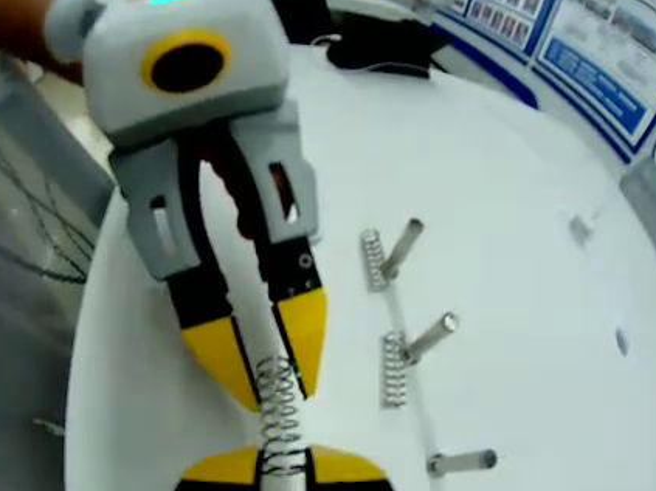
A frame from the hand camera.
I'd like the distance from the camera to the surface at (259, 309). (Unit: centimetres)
Around 21.9 cm

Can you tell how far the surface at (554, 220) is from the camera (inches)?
Around 15.8 in

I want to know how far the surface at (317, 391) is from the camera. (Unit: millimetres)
Around 191 mm

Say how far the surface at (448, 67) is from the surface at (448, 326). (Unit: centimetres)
Around 391.6 cm

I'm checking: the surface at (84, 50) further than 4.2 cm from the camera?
Yes

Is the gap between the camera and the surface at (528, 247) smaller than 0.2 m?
No

